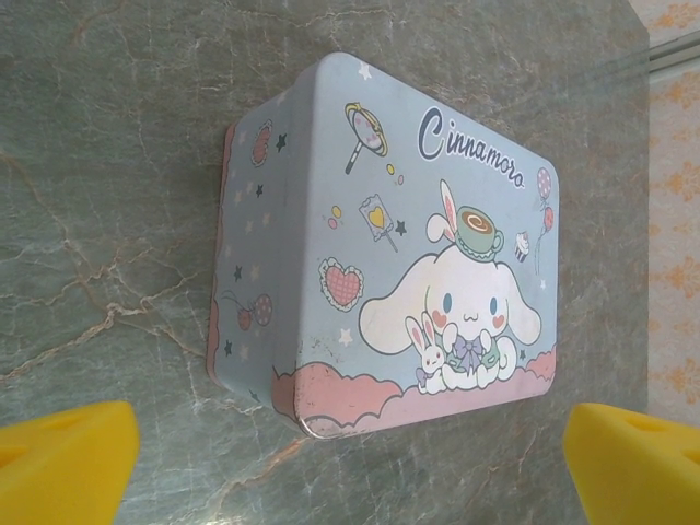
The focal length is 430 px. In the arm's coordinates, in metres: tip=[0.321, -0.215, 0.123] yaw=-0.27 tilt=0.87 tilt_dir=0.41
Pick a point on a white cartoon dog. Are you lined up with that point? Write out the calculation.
White cartoon dog: at (467, 292)
Spot straight below the gripper: (169, 360)
Gap right in the image ~ 0.100 m
Gap up in the image ~ 0.026 m
Image right, in the arm's axes = (cos(yaw), sin(yaw)) = (cos(-0.27), sin(-0.27)) = (0.964, -0.267)
Image up, in the arm's axes = (-sin(yaw), cos(yaw)) = (0.267, 0.964)
Move = gap right * image right + gap up * image up = 0.100 * (0.964, -0.267) + 0.026 * (0.267, 0.964) = (0.103, -0.002) m
Goal = tip + move = (0.321, -0.215) + (0.103, -0.002) = (0.424, -0.217) m
Length of the move = sqrt(0.103**2 + (-0.002)**2) = 0.103 m
Lined up (within 0.02 m)? 0.103 >= 0.02, so no
